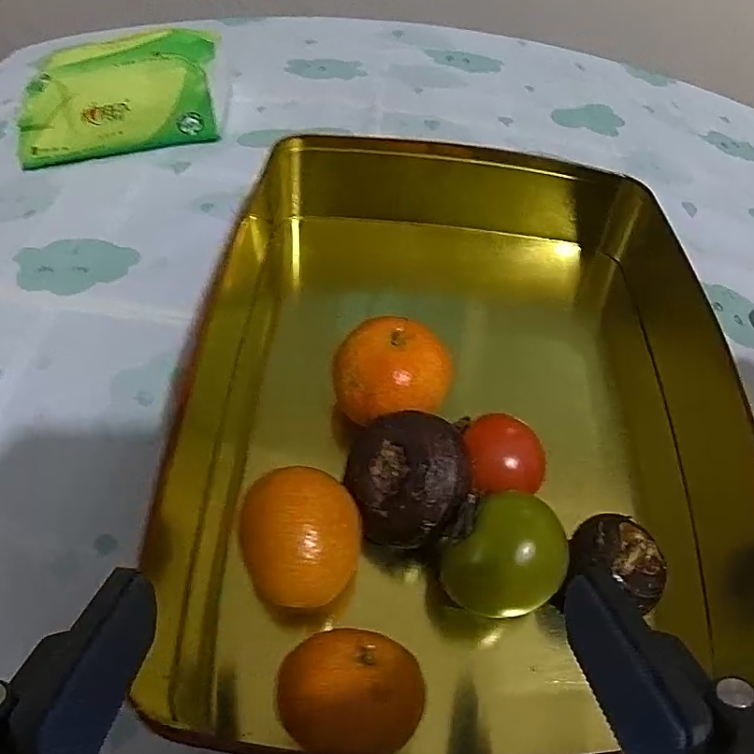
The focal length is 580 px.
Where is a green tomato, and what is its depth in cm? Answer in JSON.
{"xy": [507, 569], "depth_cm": 14.8}
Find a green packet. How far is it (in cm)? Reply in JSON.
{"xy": [149, 88], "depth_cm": 28.1}
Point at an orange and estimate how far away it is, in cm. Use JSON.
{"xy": [352, 691], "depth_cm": 12.5}
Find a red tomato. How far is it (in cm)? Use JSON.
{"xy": [507, 459], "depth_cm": 17.3}
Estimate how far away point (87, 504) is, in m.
0.185
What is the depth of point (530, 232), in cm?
26.9
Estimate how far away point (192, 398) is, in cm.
15.8
